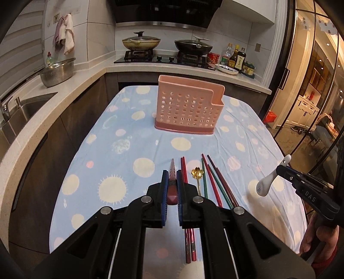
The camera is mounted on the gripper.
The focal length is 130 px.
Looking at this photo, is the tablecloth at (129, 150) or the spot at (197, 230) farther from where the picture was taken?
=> The tablecloth at (129, 150).
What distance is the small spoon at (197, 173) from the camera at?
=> 0.287 m.
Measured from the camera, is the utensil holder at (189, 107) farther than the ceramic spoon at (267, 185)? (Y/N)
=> Y.
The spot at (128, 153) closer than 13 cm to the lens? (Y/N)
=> N.
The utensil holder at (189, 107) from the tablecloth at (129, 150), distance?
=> 0.187 m.
